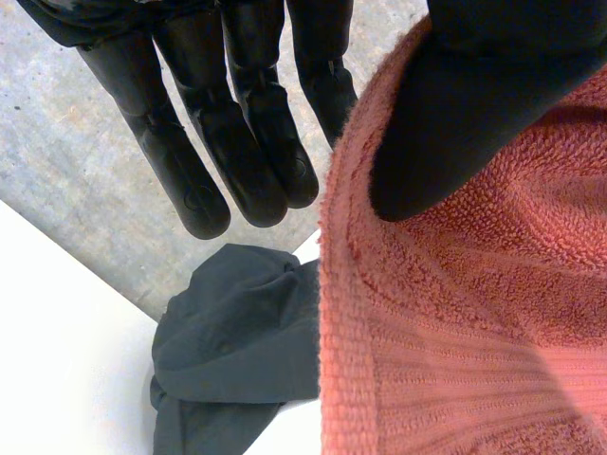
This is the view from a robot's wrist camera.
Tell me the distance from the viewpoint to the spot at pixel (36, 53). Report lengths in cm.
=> 53.8 cm
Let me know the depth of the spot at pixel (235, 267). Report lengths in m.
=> 0.472 m
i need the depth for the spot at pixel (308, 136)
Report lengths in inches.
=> 25.9 in
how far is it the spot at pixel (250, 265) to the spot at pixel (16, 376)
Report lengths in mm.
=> 276 mm
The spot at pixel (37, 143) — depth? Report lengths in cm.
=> 56.7 cm
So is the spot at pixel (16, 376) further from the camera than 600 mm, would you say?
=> No
